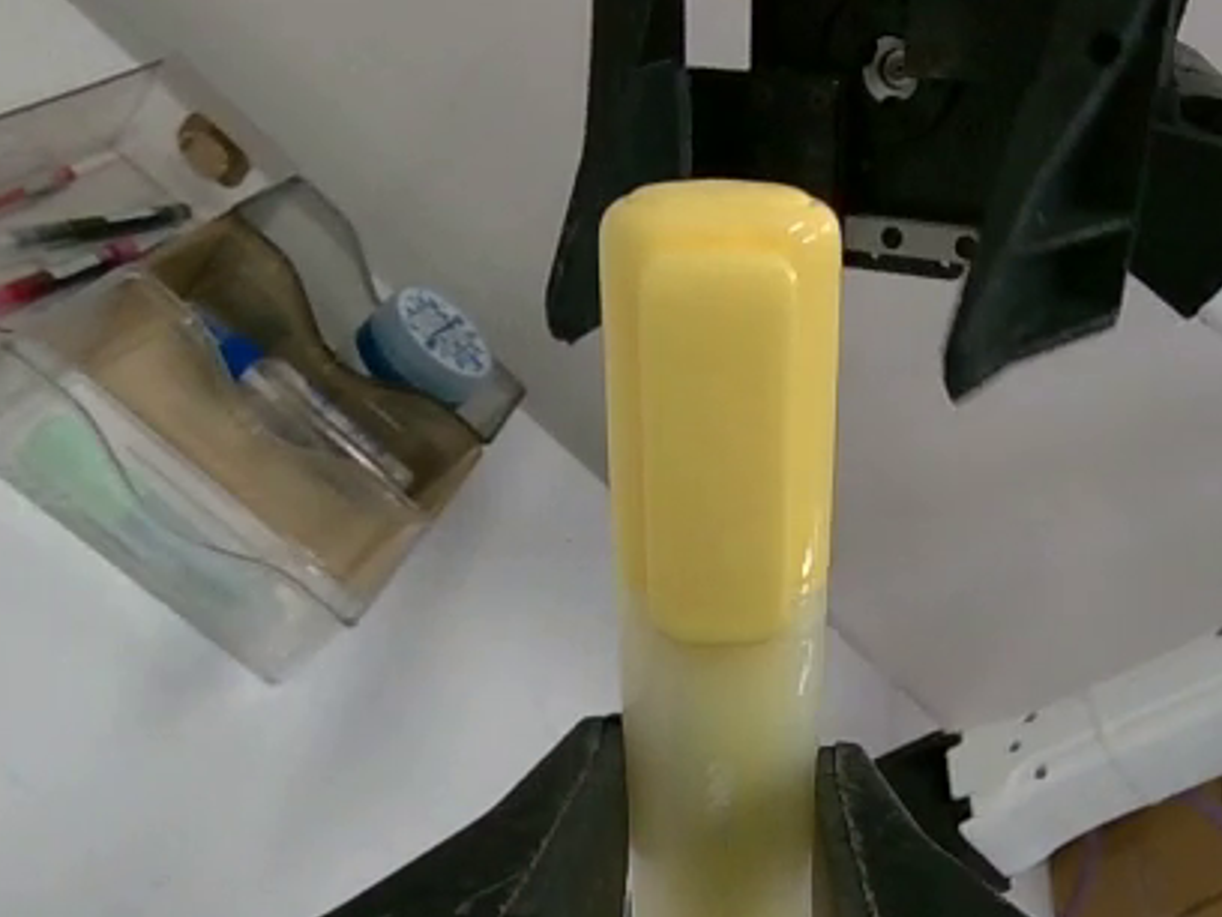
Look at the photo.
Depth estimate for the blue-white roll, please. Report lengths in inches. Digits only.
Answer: 22.9
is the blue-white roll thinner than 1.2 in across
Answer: No.
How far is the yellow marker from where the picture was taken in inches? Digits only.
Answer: 4.3
